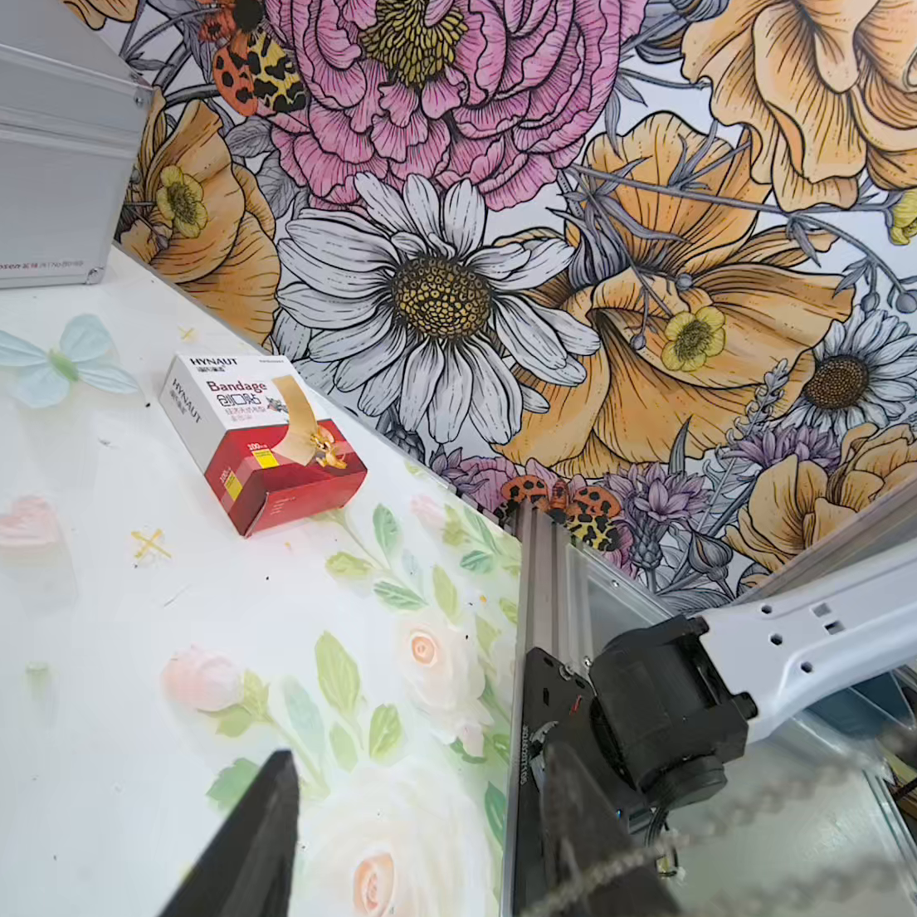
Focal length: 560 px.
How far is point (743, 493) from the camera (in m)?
0.622
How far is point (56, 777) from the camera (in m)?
0.251
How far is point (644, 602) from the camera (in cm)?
67.5
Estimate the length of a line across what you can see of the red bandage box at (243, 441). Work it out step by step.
True span ≈ 10.9 cm
Edge pixels: (199, 470), (314, 397)
Span in the image = √((314 − 199)² + (470 − 397)²) = 136 px
